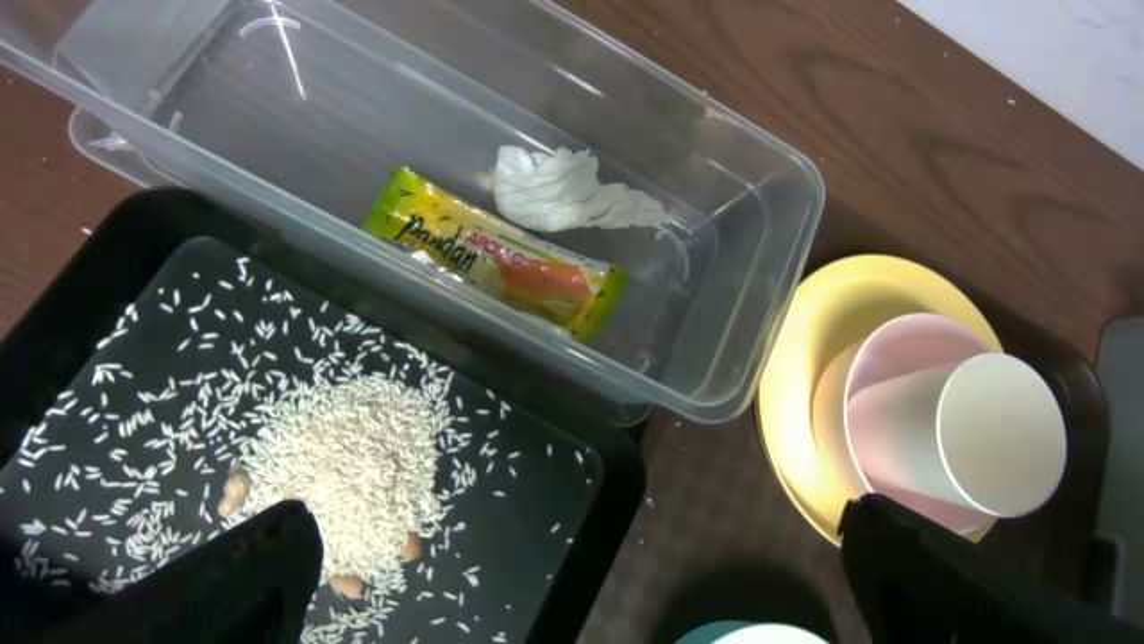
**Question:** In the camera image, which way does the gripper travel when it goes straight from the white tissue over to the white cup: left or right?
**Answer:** right

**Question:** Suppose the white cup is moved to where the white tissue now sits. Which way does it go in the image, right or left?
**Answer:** left

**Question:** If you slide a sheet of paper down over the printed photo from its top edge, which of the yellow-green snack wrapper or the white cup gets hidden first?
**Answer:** the yellow-green snack wrapper

